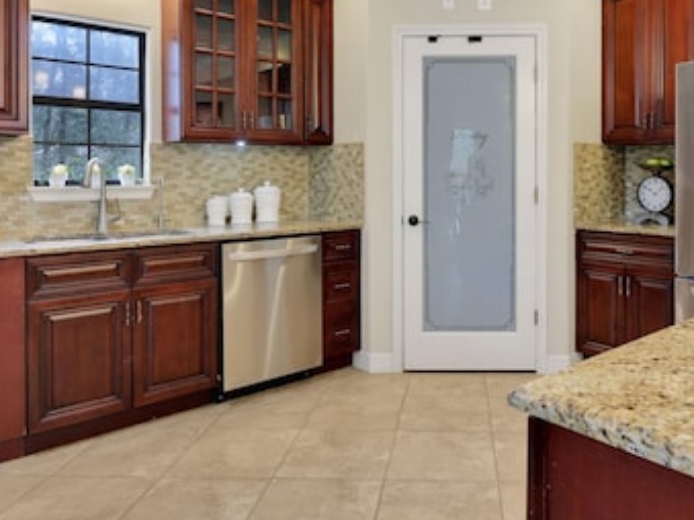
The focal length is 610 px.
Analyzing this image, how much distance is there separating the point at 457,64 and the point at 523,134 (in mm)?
608

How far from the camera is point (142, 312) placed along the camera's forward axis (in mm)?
3231

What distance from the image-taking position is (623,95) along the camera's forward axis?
359 cm

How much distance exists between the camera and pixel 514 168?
3.68 meters

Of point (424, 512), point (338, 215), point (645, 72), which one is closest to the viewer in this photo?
point (424, 512)

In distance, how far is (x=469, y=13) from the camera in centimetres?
360

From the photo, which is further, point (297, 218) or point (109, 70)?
point (297, 218)

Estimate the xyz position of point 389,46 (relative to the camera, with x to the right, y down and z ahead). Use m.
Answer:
(0.28, -1.35, 3.73)

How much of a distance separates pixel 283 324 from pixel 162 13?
1.98 metres

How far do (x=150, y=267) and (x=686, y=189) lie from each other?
2790mm

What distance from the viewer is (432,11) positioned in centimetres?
365

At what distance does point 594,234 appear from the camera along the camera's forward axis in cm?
360

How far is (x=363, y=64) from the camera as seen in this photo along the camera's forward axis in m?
3.80

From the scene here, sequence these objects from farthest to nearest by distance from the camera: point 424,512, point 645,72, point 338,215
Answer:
point 338,215
point 645,72
point 424,512

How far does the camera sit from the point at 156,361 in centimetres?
331

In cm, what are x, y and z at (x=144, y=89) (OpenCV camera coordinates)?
(-119, -104, 382)

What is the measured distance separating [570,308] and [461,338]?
0.72m

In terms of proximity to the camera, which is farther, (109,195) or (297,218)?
(297,218)

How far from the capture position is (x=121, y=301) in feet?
10.4

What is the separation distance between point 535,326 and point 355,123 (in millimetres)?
1736

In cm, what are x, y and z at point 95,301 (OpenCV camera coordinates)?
(-113, 17, 310)

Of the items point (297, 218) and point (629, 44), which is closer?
point (629, 44)

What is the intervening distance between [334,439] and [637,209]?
8.08 feet
